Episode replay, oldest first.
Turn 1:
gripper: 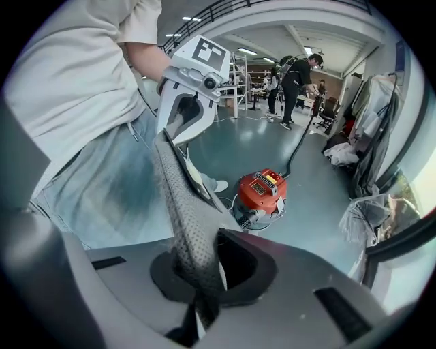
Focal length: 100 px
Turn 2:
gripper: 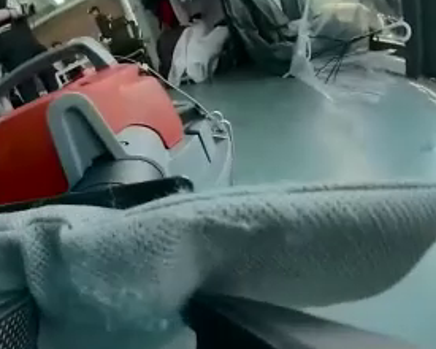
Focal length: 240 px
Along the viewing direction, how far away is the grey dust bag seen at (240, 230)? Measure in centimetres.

Roughly 9.4 cm.

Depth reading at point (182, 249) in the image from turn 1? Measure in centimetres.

6.9 cm from the camera.

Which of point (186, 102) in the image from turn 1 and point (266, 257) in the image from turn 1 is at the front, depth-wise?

Point (266, 257) in the image from turn 1 is closer.

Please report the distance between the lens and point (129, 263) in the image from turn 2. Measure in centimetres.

About 8.2 cm.

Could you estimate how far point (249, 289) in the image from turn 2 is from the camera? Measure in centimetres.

Depth: 10.3 cm.

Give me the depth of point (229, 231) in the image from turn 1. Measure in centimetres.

9.5 cm or so.

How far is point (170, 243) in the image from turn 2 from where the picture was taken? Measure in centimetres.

Close to 8.7 cm.

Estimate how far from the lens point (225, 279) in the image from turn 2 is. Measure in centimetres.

Its depth is about 10.0 cm.

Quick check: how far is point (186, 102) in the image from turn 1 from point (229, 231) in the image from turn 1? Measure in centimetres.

Somewhere around 19.4 cm.

